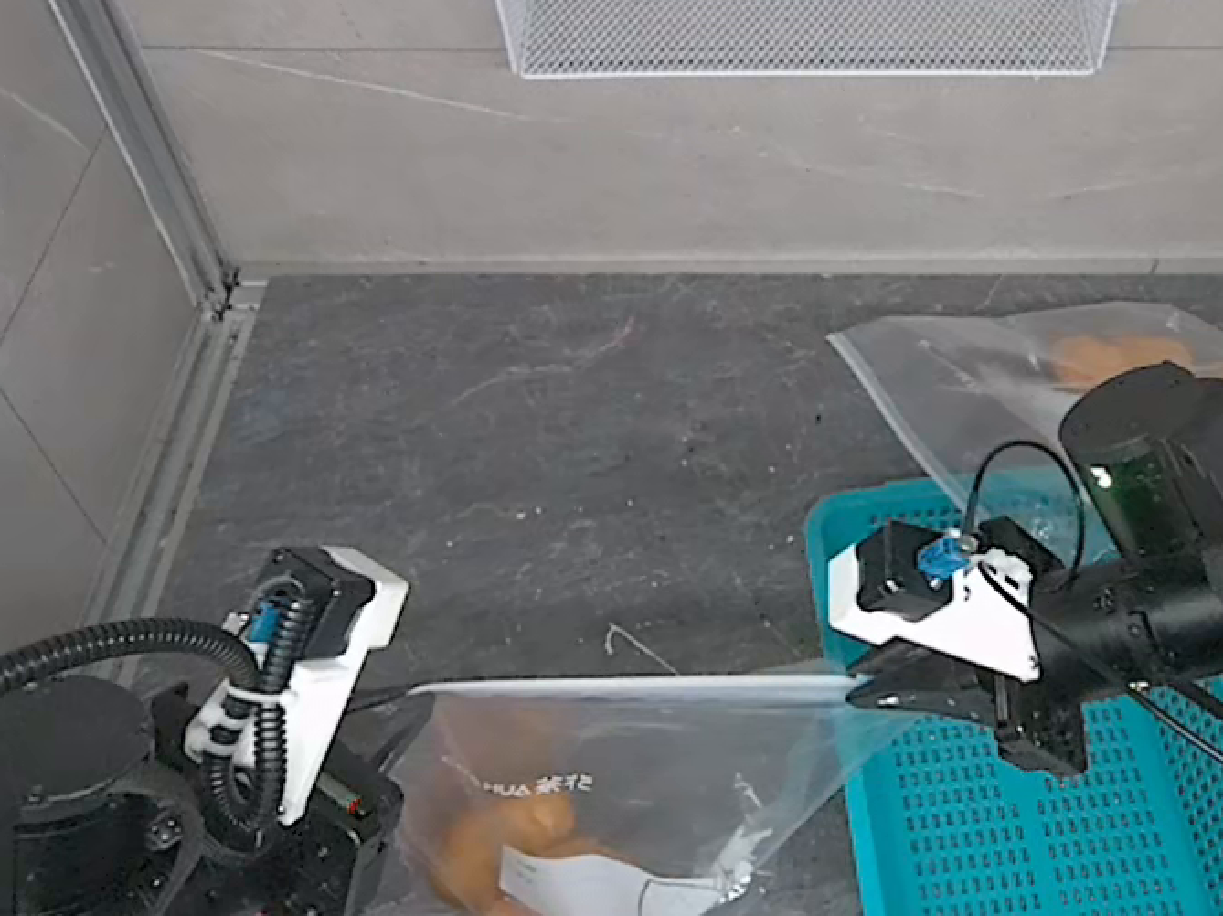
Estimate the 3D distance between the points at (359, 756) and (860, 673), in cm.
23.0
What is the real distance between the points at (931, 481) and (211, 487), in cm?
58.8
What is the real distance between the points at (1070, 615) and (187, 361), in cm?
96.7
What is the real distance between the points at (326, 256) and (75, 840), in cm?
94.7
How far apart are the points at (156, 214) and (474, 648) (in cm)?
51.0
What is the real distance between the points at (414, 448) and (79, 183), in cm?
33.5
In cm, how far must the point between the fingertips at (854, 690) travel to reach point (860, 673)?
1.4
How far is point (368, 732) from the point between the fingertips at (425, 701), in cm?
6.6
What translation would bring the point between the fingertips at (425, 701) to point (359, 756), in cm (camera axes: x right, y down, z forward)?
-0.3, 0.2, -7.8
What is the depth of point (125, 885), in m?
0.402
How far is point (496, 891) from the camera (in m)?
0.713
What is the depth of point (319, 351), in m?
1.181
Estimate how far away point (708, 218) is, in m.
1.245
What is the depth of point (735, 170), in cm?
117.9
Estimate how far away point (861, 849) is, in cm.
78.1
